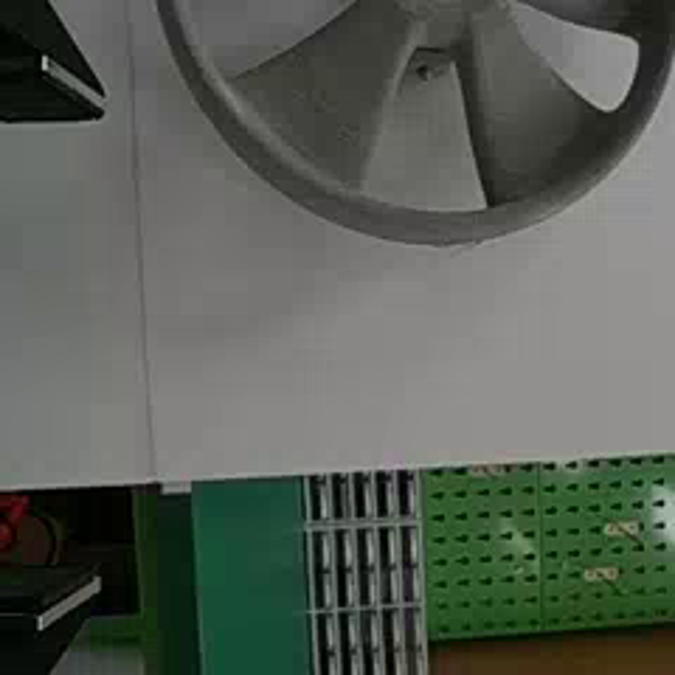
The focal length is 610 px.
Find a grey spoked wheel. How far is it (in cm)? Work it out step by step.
Position in the image: (296, 113)
Opposite edges: (215, 122), (645, 122)
Apparent size = 645 − 215 = 430 px
True size ≈ 23.2 cm
Depth = focal length × true size ÷ apparent size = 610 × 23.2 ÷ 430 = 32.9 cm
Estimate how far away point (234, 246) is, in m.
0.42
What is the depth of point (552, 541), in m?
1.32
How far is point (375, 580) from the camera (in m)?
1.14
